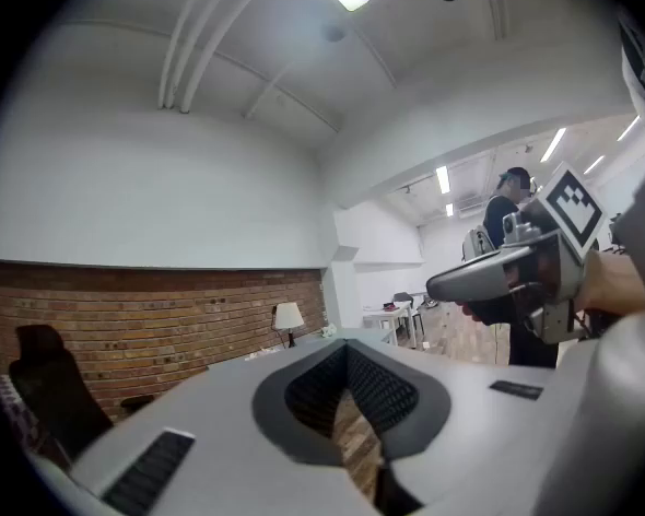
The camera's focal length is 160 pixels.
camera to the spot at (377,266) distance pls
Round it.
About 292 centimetres
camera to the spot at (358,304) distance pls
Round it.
About 188 centimetres
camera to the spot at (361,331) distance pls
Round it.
About 129 centimetres
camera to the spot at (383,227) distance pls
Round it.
About 320 centimetres
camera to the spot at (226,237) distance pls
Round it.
About 111 centimetres
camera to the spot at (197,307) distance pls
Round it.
About 97 centimetres
